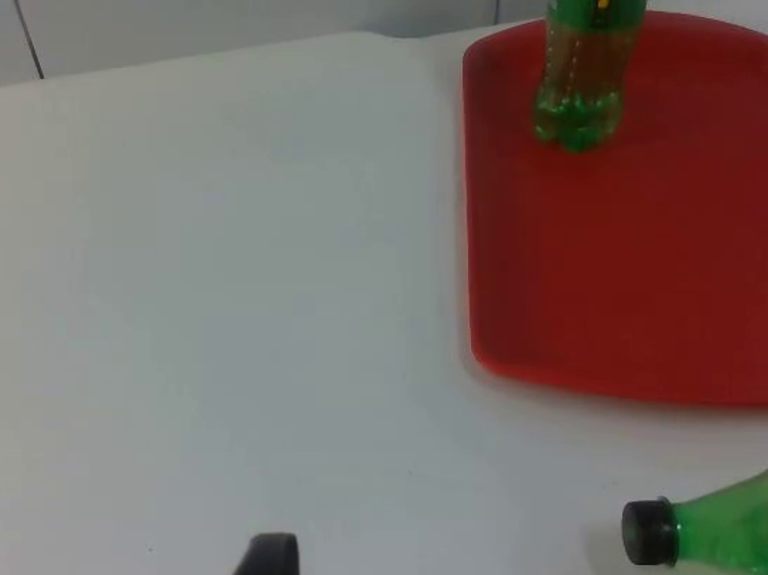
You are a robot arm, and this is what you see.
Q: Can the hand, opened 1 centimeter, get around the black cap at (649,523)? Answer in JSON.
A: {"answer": false}
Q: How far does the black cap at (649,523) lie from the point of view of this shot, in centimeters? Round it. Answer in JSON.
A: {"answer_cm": 40}
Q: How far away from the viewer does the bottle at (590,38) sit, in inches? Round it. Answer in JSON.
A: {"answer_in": 22}
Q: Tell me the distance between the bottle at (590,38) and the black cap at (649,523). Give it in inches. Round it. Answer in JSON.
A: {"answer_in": 13}
